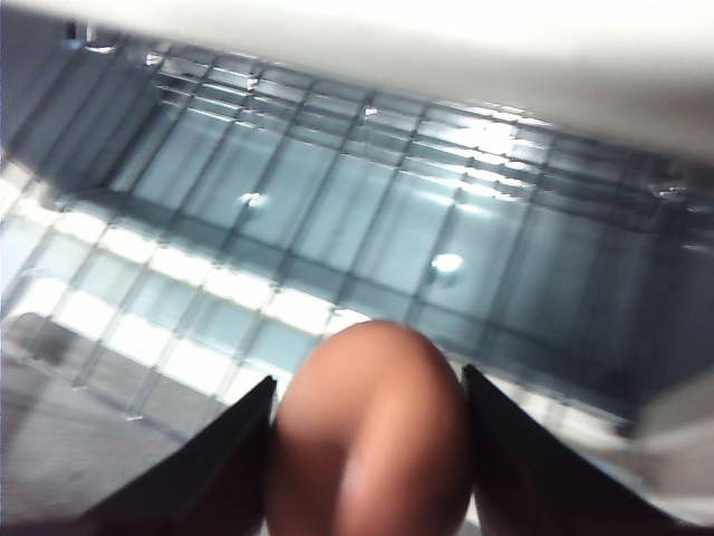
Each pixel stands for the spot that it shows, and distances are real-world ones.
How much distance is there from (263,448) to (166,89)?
0.243 meters

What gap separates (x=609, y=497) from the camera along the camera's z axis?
2.77 inches

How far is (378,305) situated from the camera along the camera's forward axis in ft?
0.750

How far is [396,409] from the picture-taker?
96 mm

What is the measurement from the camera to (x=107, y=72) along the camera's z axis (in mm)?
250

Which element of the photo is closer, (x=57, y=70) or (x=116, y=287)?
(x=57, y=70)

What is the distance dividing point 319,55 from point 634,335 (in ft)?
0.549

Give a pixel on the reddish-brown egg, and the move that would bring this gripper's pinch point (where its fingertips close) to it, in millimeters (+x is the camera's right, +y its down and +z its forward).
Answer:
(367, 437), offset (-1, 2, -30)

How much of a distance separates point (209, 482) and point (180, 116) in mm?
250

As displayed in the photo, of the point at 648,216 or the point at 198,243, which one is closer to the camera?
the point at 648,216

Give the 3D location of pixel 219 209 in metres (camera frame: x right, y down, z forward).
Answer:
(-0.075, -0.029, 0.257)

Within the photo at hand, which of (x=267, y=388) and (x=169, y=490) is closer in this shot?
(x=169, y=490)

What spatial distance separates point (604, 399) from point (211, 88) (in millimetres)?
249

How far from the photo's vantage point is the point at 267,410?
0.103 meters

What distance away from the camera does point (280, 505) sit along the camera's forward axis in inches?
3.71

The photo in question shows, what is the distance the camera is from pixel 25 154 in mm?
222

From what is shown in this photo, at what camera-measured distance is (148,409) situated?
0.780 ft

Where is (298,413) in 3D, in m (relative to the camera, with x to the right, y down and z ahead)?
(-0.013, 0.029, 0.100)
